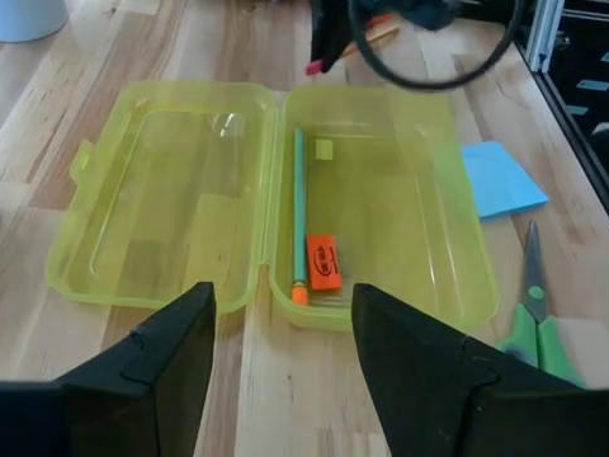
The gap between the jaw tips and the case at (277, 205) is about 22.0 cm.
